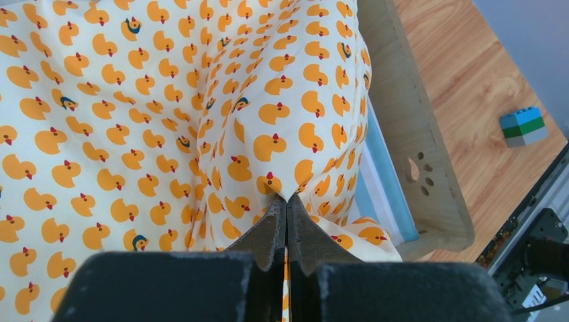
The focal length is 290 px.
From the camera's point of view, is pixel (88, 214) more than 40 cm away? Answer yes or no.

no

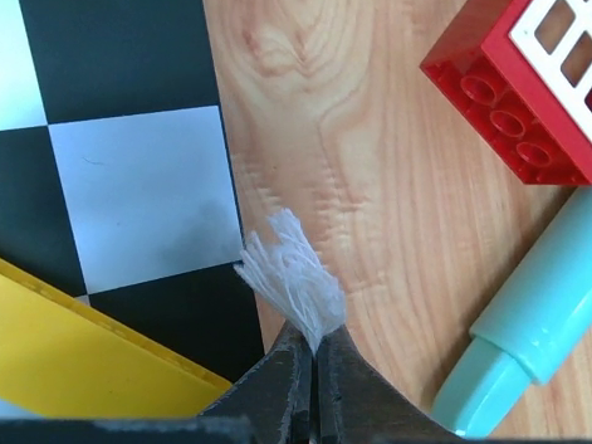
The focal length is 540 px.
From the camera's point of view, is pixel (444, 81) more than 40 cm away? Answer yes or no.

no

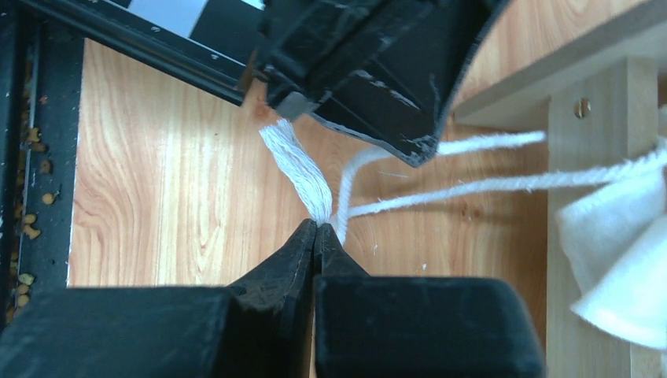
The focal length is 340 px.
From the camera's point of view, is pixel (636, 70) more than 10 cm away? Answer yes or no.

yes

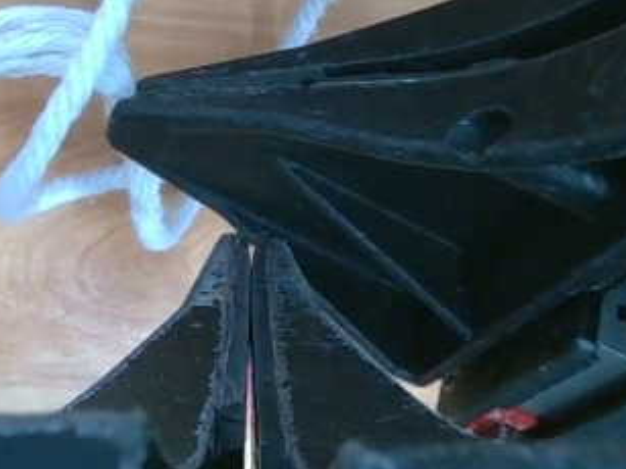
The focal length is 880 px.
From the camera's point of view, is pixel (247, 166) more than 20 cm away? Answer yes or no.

no

